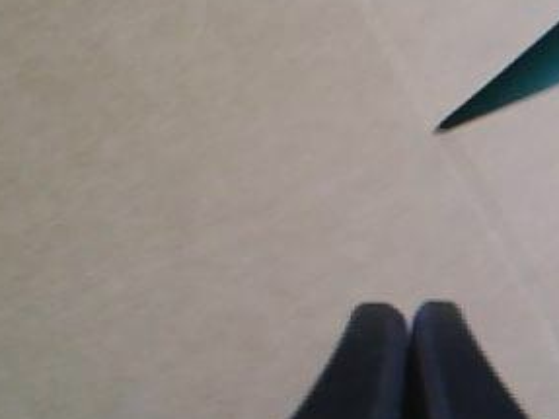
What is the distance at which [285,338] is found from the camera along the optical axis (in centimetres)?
24.1

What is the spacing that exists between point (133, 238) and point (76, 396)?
40mm

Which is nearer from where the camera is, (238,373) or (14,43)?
(238,373)

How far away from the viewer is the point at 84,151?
261mm

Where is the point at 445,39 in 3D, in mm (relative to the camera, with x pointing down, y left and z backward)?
(-50, -48, -276)

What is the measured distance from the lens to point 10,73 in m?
0.271

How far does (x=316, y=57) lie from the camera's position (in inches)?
10.73

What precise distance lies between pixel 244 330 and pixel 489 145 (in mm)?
84

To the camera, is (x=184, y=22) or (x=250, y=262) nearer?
(x=250, y=262)

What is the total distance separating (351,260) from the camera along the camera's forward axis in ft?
0.818

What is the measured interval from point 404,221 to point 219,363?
0.060 metres

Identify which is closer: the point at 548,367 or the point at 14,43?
the point at 548,367

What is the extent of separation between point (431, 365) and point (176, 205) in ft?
0.523

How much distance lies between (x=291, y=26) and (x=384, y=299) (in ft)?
0.277

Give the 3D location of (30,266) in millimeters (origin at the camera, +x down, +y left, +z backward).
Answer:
(13, 60, -248)

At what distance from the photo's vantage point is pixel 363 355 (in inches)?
4.07

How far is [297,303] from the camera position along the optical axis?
0.245 metres

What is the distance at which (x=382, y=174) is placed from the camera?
25.8cm

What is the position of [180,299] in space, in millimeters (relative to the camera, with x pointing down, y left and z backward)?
(22, 24, -243)

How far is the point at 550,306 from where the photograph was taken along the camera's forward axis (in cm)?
24.5
